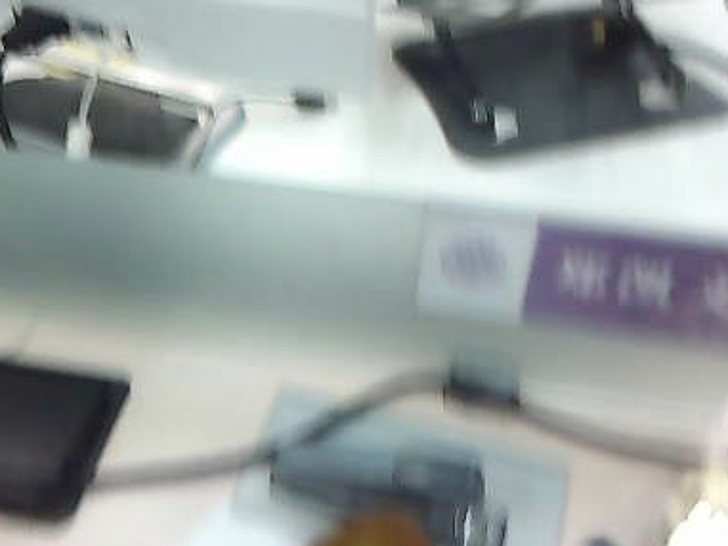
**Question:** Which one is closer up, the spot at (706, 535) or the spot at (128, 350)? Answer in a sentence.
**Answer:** The nearer to the camera, of the spot at (706, 535) and the spot at (128, 350), is the spot at (706, 535).

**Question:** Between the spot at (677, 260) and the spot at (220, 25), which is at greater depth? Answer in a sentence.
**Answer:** In terms of distance to the camera, between the spot at (677, 260) and the spot at (220, 25) the larger belongs to the spot at (220, 25).

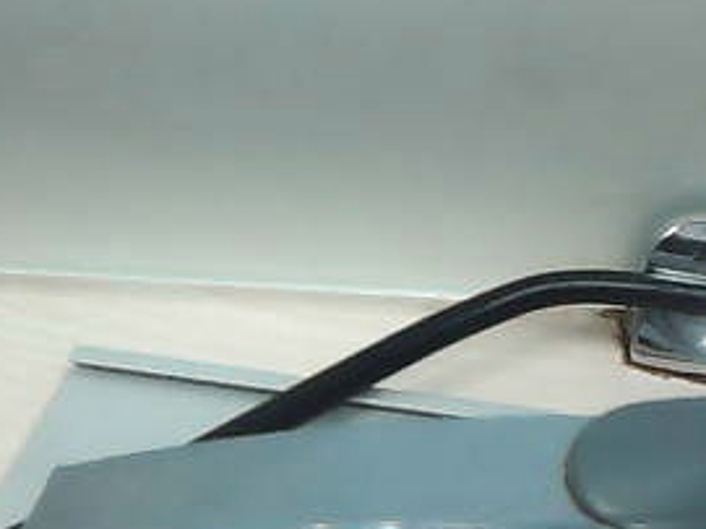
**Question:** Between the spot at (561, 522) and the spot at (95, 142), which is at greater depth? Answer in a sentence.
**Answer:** In terms of distance to the camera, between the spot at (561, 522) and the spot at (95, 142) the larger belongs to the spot at (95, 142).

